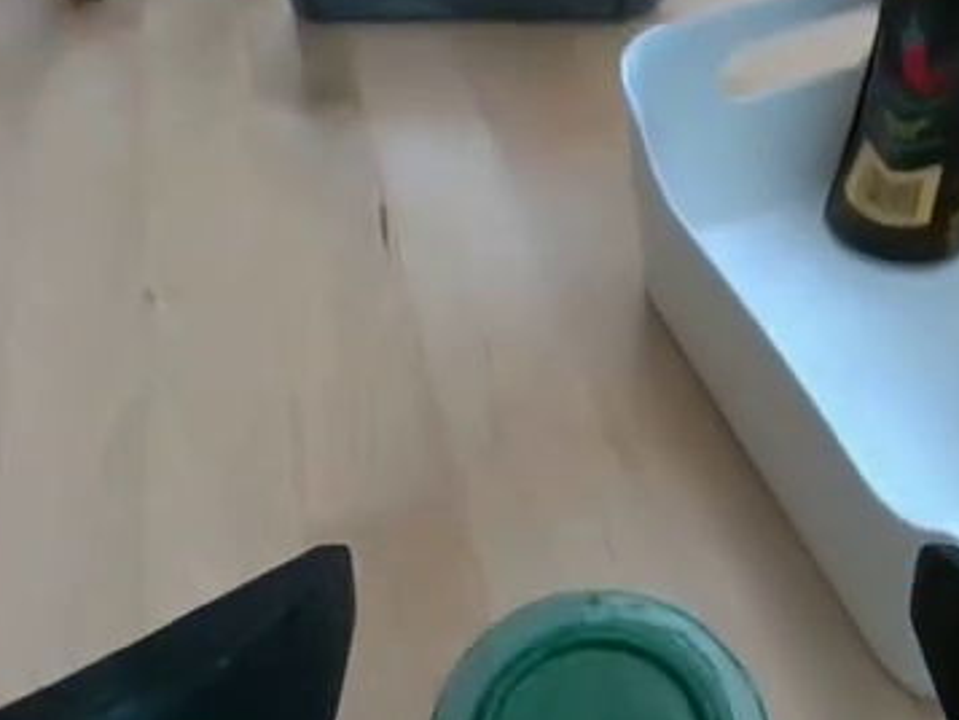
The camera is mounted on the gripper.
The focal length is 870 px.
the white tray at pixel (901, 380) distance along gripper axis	16.2 cm
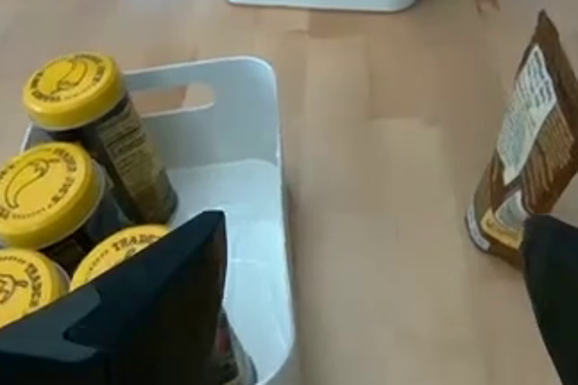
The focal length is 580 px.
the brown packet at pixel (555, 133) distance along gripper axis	13.3 cm
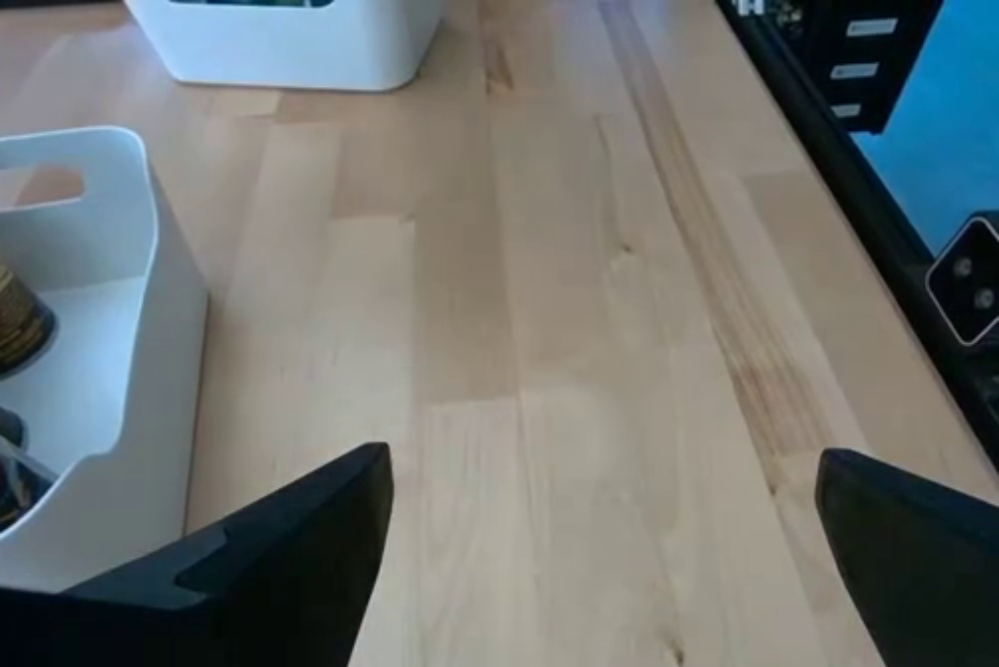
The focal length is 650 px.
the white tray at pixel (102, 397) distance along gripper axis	16.5 cm
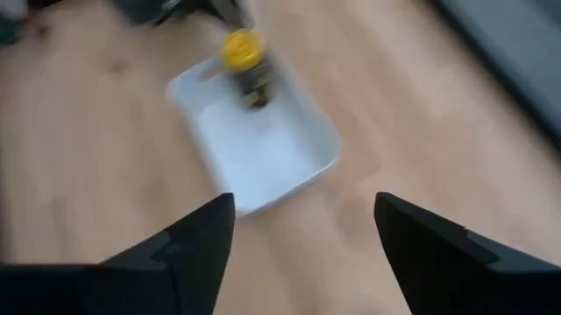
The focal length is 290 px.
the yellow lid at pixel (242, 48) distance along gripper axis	24.4 cm
